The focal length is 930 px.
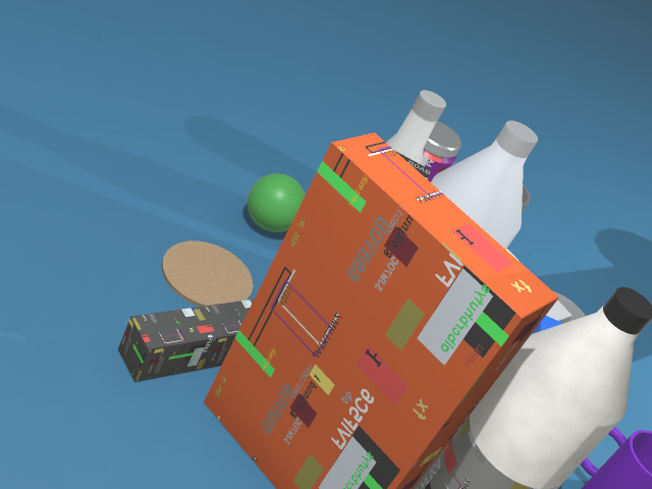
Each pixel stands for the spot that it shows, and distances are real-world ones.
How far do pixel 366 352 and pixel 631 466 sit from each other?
345 millimetres

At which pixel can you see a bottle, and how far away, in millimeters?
(547,403), 652 millimeters

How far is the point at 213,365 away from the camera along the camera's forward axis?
87.1cm

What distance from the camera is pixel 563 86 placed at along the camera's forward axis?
1.789m

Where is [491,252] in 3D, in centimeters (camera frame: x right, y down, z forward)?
(11.4, 0.5, 64.1)

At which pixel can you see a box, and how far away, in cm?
[372, 329], 68.3 cm

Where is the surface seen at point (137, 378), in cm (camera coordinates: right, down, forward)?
(-16.7, 11.8, 82.0)

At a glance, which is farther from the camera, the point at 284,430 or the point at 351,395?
the point at 284,430

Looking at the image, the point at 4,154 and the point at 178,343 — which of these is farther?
the point at 4,154

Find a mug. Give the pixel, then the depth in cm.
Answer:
[633,472], 88.0 cm

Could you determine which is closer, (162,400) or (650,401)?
(162,400)

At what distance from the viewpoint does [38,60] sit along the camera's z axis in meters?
1.142

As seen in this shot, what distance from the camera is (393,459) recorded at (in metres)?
0.699

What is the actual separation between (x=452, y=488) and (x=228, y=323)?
0.848ft

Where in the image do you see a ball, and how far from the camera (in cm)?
(275, 202), 102.4 cm

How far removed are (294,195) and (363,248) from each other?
371mm

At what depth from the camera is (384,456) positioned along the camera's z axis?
0.704m

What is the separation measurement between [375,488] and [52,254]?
397 mm

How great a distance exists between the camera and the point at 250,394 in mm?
792

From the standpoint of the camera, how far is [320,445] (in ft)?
2.455

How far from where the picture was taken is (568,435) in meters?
0.658
